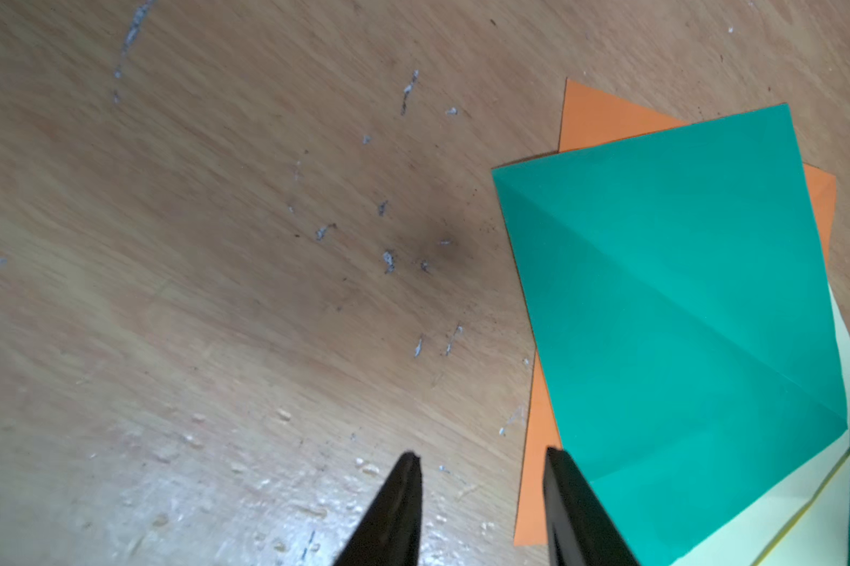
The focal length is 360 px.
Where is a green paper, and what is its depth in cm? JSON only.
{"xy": [664, 230], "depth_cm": 18.1}
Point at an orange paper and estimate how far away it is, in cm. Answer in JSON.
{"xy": [603, 118], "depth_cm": 17.1}
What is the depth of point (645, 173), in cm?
17.8
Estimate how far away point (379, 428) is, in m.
0.137
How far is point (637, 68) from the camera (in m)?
0.178
